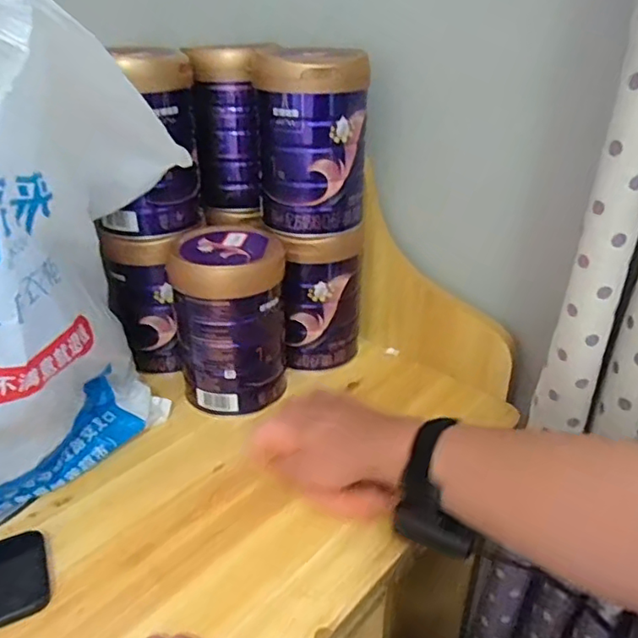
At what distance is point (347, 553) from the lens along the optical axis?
497mm

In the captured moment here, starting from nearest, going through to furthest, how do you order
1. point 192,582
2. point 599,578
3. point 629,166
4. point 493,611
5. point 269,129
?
point 599,578 < point 629,166 < point 192,582 < point 269,129 < point 493,611

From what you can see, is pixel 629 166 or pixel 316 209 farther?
pixel 316 209

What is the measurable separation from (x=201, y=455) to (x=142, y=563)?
135mm

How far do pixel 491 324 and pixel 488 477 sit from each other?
28.6 centimetres

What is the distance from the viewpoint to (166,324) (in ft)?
2.303

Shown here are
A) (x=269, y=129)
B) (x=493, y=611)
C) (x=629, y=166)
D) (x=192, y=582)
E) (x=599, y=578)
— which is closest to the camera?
(x=599, y=578)

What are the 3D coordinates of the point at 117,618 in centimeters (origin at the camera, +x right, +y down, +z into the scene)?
(-15.8, 23.5, 45.1)

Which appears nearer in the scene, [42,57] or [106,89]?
[42,57]

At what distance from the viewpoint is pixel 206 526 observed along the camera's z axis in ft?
1.717

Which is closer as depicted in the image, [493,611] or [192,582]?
[192,582]

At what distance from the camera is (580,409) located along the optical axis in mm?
522

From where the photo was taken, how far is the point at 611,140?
0.409 metres

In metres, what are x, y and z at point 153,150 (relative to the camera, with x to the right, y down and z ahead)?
(-0.156, -0.159, 0.532)

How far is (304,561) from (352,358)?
0.322m

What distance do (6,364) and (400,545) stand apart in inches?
13.90

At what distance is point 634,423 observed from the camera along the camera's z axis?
495 mm

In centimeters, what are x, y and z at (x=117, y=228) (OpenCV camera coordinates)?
(-23.1, -10.4, 64.8)

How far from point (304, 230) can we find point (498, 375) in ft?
0.954

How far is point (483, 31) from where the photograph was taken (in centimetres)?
71.0

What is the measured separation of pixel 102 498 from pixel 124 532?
54 mm

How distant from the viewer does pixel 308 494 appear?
0.532 meters

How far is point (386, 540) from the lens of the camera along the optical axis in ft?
1.647
